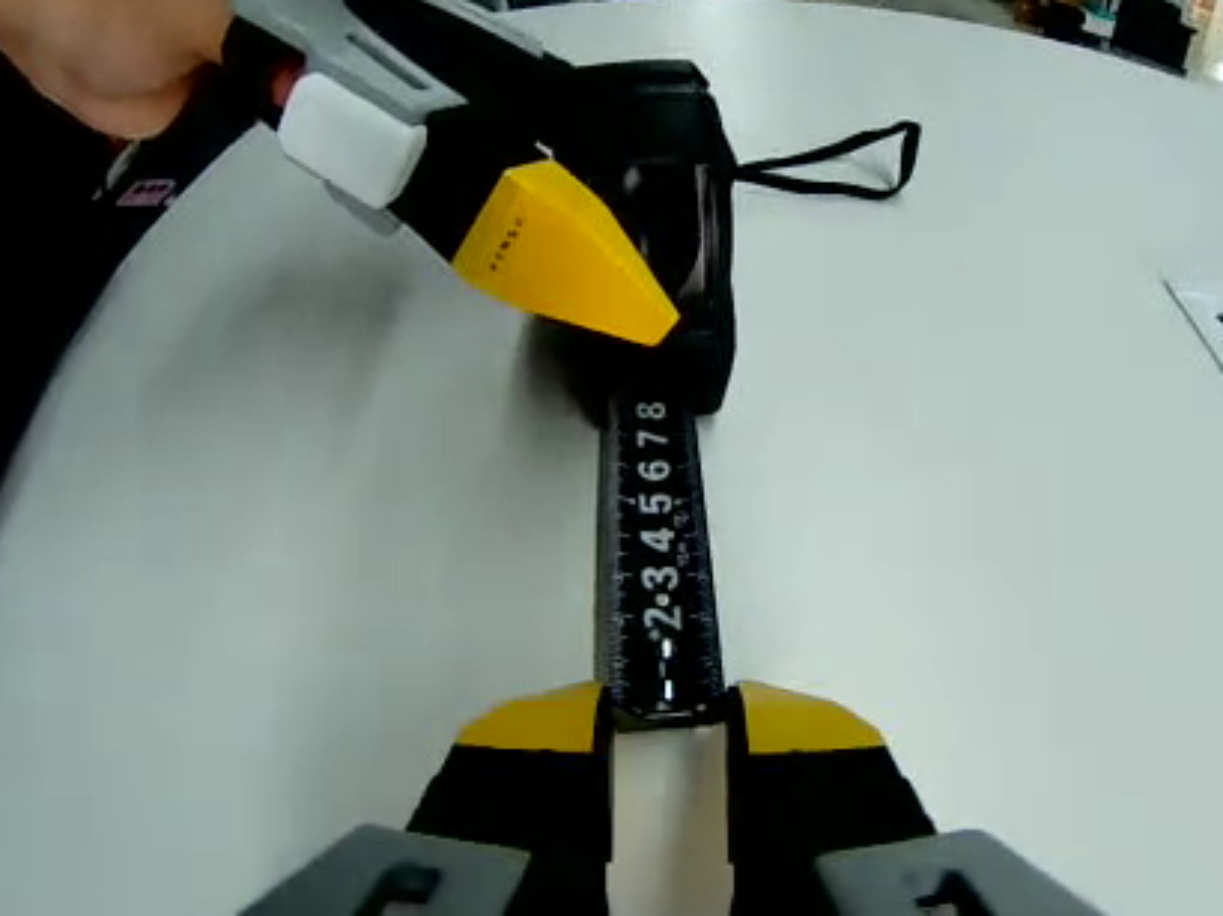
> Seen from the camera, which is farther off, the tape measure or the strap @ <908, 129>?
strap
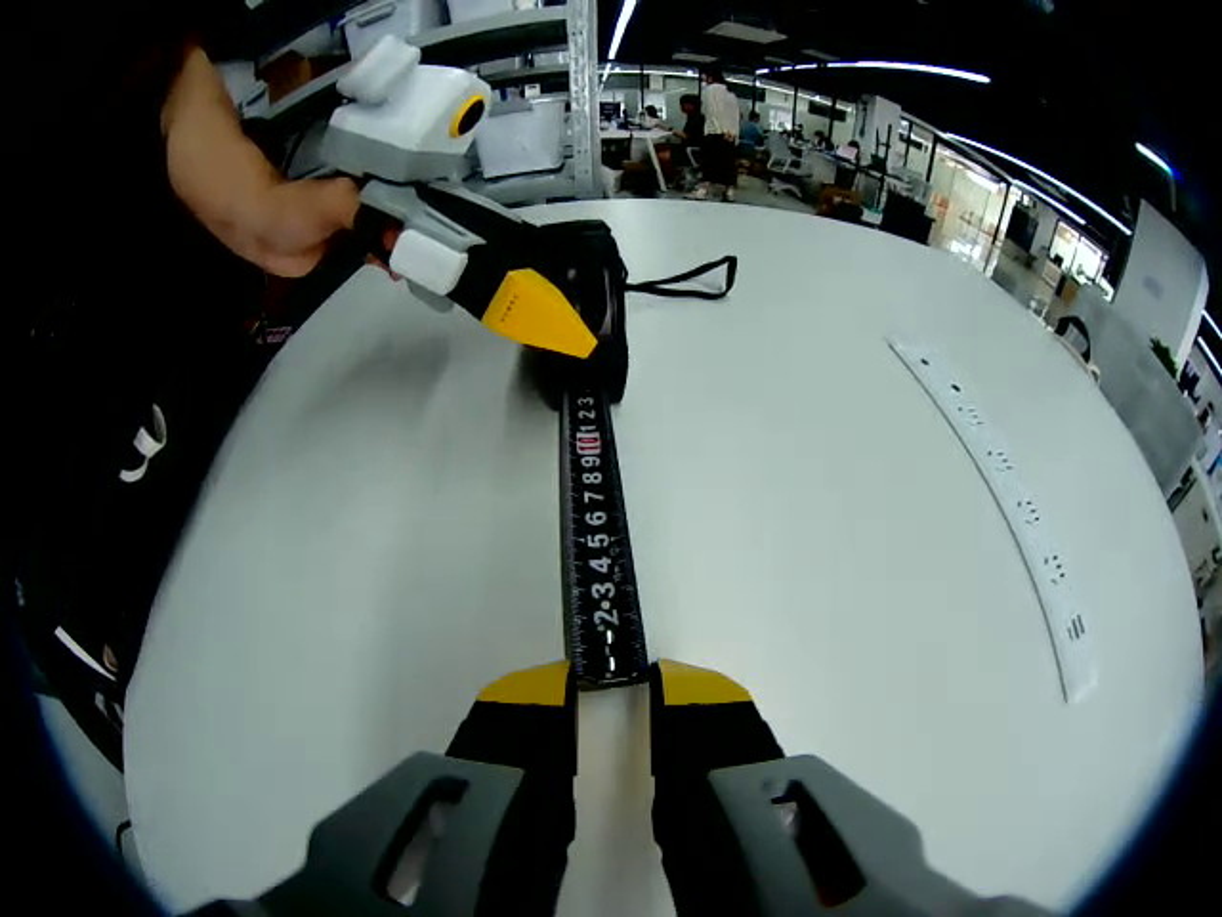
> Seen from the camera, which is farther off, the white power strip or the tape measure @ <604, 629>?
white power strip
